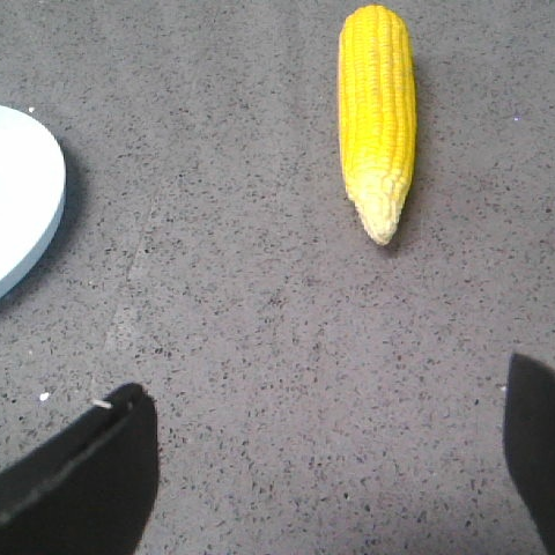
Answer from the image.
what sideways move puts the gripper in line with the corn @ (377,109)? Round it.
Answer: Right 1 in.
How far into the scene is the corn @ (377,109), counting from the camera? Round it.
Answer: 13 in.
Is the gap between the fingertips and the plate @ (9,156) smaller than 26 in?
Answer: Yes.
